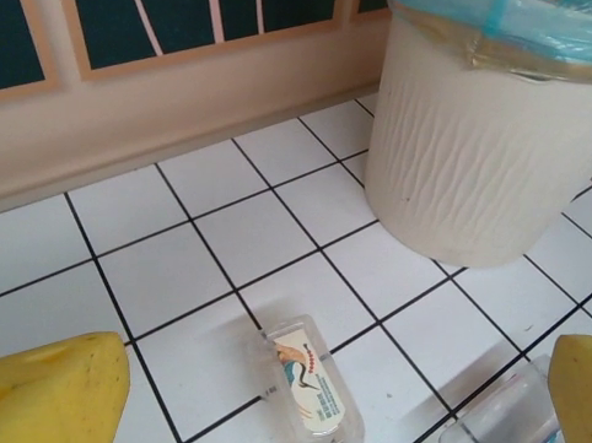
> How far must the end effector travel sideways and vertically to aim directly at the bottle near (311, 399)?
Roughly 2 cm to the left and 22 cm down.
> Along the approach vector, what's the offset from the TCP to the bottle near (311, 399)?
Approx. 17 cm.
